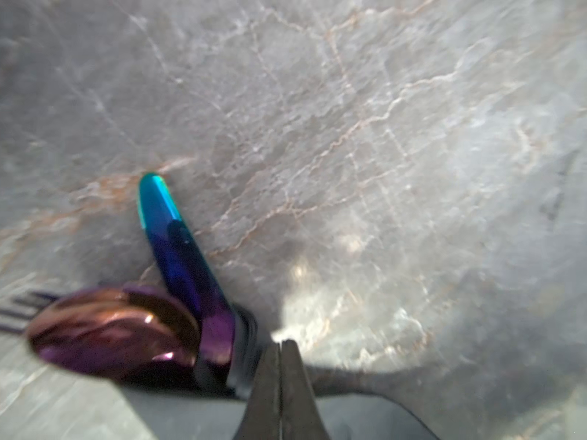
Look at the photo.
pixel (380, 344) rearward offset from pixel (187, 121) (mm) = 48
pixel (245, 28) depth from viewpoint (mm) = 72
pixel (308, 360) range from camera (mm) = 116
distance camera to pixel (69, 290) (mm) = 82
